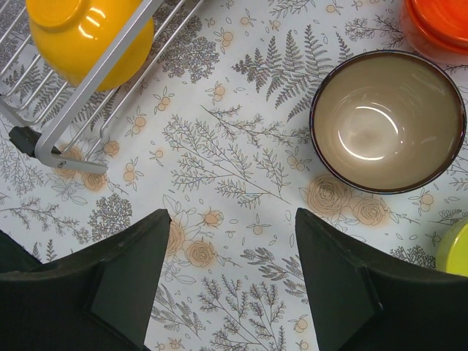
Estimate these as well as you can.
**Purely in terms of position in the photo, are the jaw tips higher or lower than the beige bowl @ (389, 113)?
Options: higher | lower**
lower

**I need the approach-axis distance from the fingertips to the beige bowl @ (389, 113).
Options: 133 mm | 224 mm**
133 mm

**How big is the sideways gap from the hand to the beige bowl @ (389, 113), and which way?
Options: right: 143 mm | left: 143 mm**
right: 143 mm

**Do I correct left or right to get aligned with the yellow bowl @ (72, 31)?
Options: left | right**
left

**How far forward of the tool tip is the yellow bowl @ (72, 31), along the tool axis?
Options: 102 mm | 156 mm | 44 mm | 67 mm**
156 mm

